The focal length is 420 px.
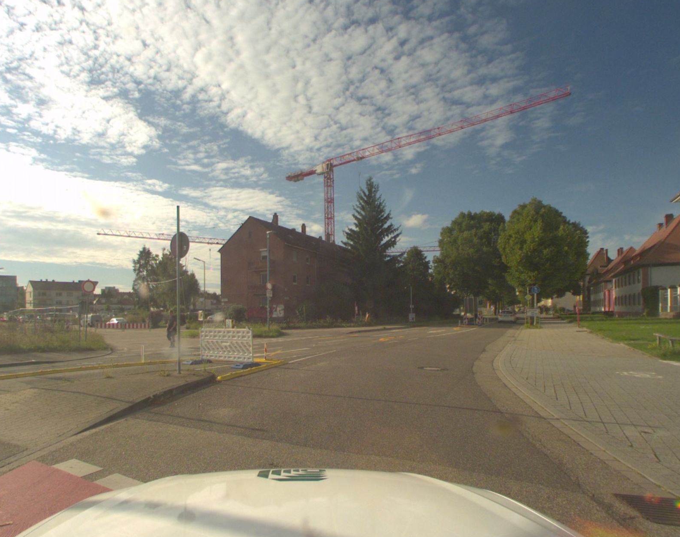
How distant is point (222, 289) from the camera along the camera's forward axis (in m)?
51.4

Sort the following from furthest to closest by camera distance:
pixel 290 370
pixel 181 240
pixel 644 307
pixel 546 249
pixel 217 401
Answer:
pixel 644 307 → pixel 546 249 → pixel 290 370 → pixel 181 240 → pixel 217 401

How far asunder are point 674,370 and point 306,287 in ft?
143

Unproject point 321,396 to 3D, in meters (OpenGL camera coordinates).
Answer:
(-0.36, -2.26, -7.28)

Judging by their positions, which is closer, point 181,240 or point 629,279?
point 181,240

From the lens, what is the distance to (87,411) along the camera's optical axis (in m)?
5.59

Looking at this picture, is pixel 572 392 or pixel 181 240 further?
pixel 181 240

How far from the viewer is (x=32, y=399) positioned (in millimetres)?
6124

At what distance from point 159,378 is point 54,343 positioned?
10923mm

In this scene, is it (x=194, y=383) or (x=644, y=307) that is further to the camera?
(x=644, y=307)

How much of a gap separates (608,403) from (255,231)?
1802 inches

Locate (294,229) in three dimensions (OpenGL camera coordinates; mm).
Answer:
(-7177, 5724, -62724)

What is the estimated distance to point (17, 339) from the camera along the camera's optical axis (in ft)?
46.7

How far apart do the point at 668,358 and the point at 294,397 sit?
40.9ft

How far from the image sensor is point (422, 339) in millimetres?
23026

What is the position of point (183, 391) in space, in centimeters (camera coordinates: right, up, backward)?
(-299, -229, -742)

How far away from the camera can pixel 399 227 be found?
5578 cm

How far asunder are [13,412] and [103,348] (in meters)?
13.3

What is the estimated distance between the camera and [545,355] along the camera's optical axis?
49.8 feet

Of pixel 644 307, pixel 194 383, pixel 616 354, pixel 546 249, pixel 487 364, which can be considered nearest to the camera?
pixel 194 383

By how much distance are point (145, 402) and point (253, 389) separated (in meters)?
2.12

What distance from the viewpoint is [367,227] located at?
54650 millimetres

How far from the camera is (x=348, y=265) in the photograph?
55.6m
